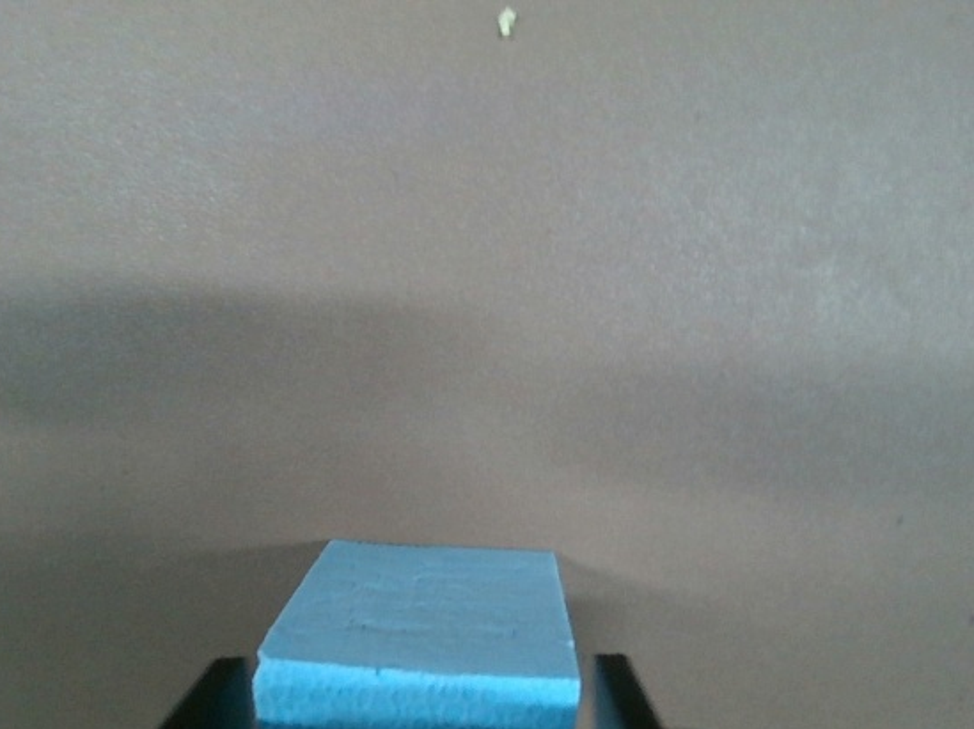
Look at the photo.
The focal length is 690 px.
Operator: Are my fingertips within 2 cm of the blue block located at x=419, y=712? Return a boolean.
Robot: False
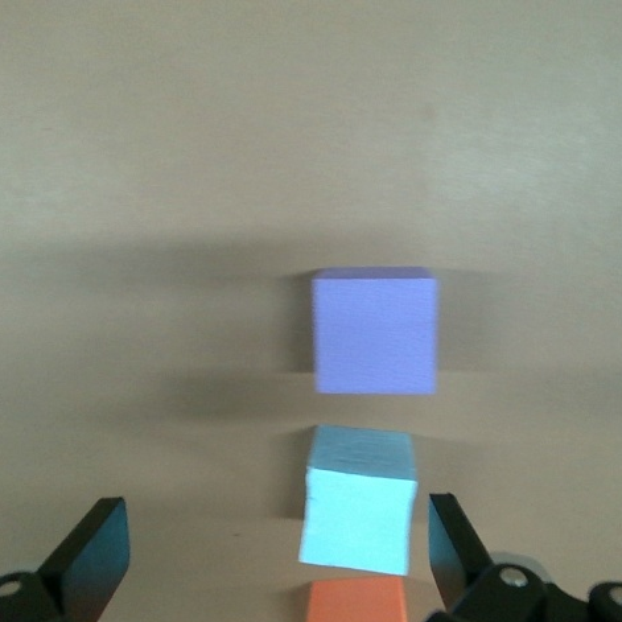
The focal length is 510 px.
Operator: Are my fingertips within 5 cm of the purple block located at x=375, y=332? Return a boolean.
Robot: False
